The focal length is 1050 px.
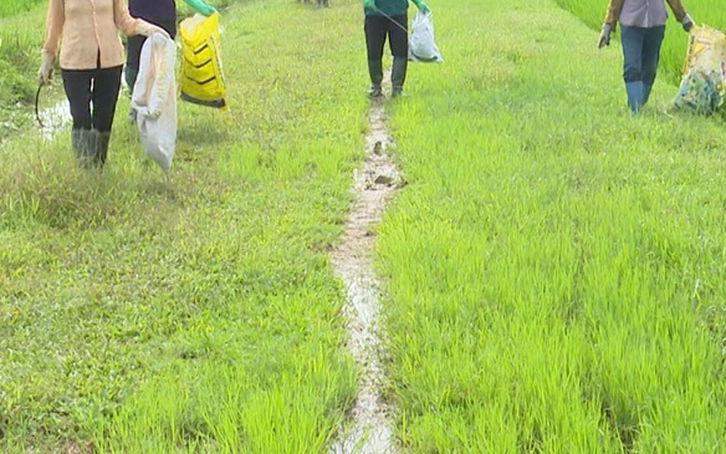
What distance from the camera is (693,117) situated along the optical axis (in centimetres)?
778

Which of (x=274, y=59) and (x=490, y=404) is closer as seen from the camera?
(x=490, y=404)

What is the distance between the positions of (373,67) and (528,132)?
7.53ft

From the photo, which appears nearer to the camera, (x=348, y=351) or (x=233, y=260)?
(x=348, y=351)

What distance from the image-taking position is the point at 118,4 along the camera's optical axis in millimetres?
6015

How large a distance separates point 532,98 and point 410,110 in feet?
3.35

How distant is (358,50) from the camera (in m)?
12.0

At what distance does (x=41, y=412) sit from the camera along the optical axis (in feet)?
11.0

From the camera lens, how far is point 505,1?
17.3m

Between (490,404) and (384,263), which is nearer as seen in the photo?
(490,404)

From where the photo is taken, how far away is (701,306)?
409cm

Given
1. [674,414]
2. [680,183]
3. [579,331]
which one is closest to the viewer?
[674,414]

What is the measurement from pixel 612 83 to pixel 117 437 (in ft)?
23.0

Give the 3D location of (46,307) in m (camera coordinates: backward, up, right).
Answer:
(-4.17, -0.33, -1.27)

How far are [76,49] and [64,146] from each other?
0.56 metres

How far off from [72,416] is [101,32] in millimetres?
3121

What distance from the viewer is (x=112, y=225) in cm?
525

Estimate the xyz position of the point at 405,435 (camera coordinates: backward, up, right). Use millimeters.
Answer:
(-3301, -651, 132)

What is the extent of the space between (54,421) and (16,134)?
18.3 feet

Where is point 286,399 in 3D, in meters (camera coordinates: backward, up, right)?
(-3.36, -0.55, -0.25)

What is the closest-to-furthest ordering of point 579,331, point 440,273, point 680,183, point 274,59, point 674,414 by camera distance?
point 674,414
point 579,331
point 440,273
point 680,183
point 274,59

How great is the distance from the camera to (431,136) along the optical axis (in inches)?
285

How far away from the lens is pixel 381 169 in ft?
22.4
